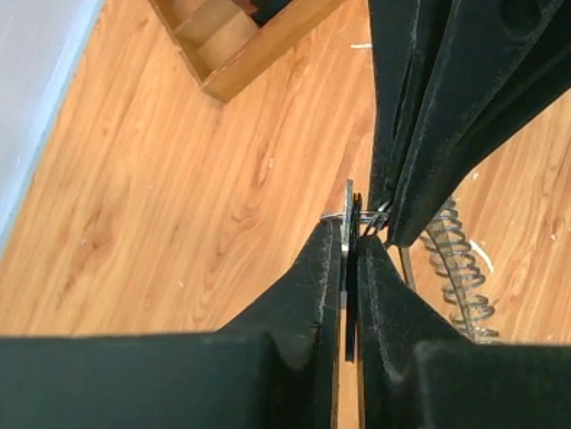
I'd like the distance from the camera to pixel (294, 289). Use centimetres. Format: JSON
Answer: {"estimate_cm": 10.0}
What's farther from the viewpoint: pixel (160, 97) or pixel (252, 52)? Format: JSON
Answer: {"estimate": "pixel (160, 97)"}
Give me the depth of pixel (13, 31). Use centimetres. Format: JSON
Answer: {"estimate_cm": 73.9}
